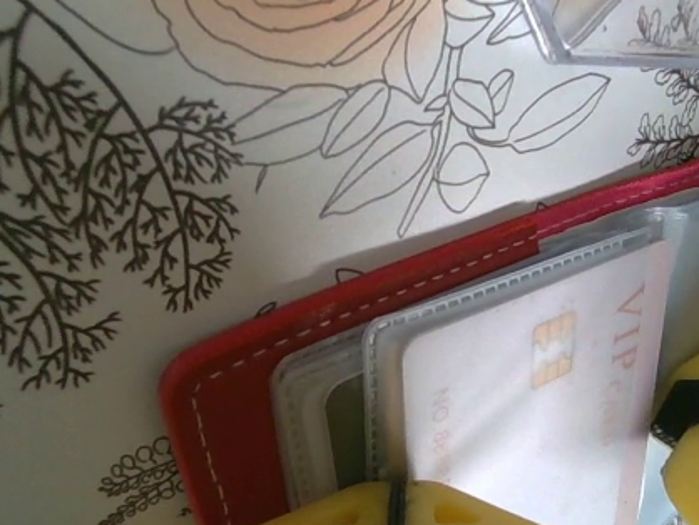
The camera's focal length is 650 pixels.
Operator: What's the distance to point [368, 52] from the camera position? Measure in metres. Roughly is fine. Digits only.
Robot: 0.07
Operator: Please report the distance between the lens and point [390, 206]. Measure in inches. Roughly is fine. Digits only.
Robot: 3
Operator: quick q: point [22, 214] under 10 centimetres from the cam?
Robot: yes
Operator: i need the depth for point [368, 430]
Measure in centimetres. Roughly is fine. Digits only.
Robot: 9
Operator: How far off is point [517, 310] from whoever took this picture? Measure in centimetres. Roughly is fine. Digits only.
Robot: 9
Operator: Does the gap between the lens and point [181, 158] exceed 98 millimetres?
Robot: no
